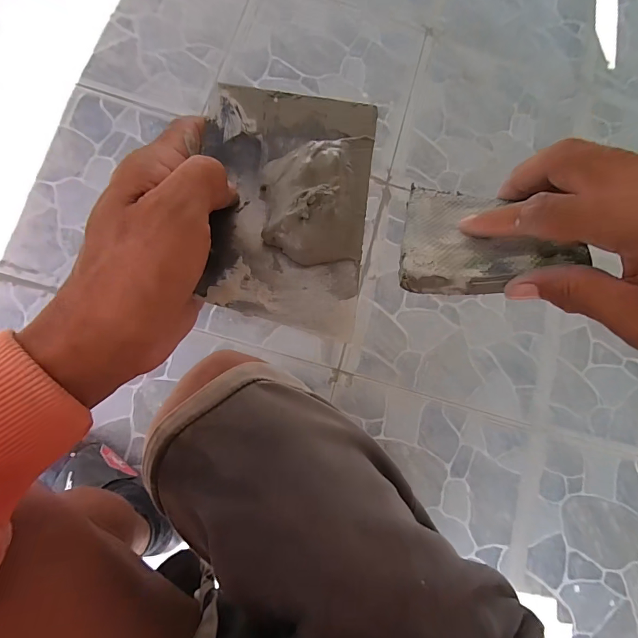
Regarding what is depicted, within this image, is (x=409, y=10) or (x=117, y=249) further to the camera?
(x=409, y=10)

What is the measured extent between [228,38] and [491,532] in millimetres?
1098

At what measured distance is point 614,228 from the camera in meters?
0.154

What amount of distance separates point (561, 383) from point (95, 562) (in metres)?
0.790

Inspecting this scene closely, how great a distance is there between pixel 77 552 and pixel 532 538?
2.429 ft

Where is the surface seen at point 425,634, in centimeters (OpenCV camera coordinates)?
(6.9, 20.5, 24.0)

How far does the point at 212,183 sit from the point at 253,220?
0.125 ft

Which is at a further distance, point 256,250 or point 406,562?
point 406,562

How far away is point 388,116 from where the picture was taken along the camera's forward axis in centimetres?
78.2

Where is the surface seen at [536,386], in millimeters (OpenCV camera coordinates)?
(420, 130, 715)

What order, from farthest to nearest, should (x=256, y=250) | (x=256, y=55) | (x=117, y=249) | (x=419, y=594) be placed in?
1. (x=256, y=55)
2. (x=419, y=594)
3. (x=256, y=250)
4. (x=117, y=249)

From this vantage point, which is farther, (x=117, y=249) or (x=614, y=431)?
(x=614, y=431)

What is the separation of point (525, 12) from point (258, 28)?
613mm

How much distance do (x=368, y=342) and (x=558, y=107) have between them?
682mm

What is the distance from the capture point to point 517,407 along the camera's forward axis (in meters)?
0.707

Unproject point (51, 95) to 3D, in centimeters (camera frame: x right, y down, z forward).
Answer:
(-55.6, -46.4, 76.6)

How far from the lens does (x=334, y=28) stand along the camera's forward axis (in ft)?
2.623

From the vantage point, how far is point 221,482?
8.00 inches

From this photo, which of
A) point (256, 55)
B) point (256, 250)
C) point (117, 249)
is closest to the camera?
point (117, 249)

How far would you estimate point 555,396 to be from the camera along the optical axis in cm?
71.6

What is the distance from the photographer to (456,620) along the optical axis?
264mm

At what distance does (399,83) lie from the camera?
2.624 ft

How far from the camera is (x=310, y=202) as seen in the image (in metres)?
0.179
